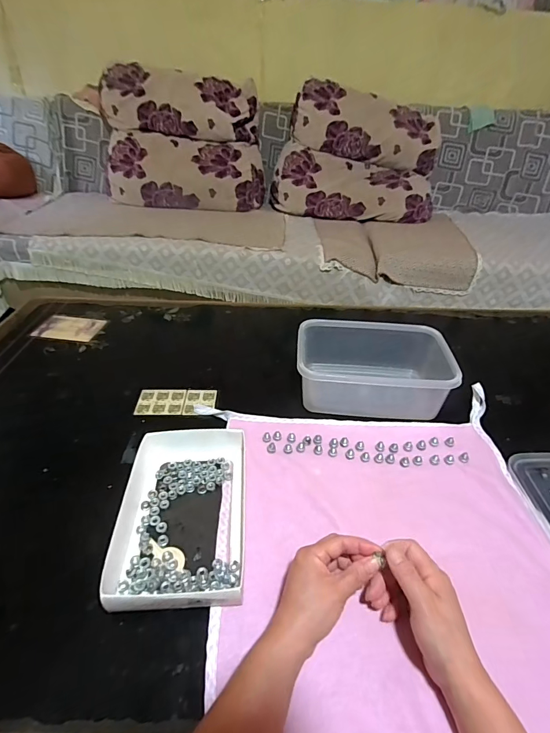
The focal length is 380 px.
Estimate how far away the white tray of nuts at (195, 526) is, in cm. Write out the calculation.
Endpoints: (172, 430), (172, 608)
Actual span ≈ 20.9 cm
Span in the image = 608 - 430 = 178 px
Depth = focal length * actual span / span in the image = 380 * 20.9 / 178 = 44.6 cm
